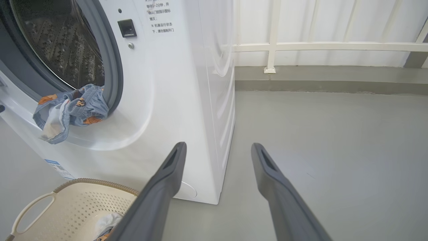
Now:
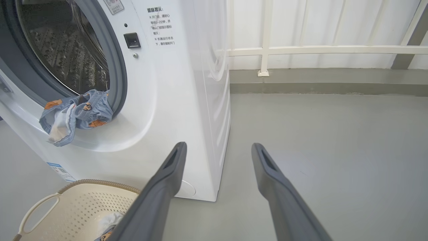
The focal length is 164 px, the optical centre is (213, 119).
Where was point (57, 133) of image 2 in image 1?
[50, 130]
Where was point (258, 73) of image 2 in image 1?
[265, 70]
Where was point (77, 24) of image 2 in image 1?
[76, 16]
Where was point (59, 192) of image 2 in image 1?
[54, 191]
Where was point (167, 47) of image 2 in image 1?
[165, 34]
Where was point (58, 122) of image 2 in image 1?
[52, 118]
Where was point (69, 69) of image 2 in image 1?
[68, 63]
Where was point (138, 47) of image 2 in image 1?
[134, 35]
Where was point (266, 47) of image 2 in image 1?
[273, 42]
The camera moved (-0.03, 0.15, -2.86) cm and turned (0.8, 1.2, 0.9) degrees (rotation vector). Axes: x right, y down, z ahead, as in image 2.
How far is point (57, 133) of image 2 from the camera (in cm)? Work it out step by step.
In image 1: (50, 130)
Lens distortion: too large to triangulate
Depth by eye ≈ 33.9 cm
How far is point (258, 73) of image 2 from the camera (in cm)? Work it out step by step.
In image 1: (265, 70)
Lens distortion: small
With the camera's turn undone = (265, 70) rotated by (-0.8, -1.2, -0.9) degrees = (260, 72)
Disparity in x = 260 - 258 = 2 px, too small to triangulate
Depth by eye ≈ 101.0 cm
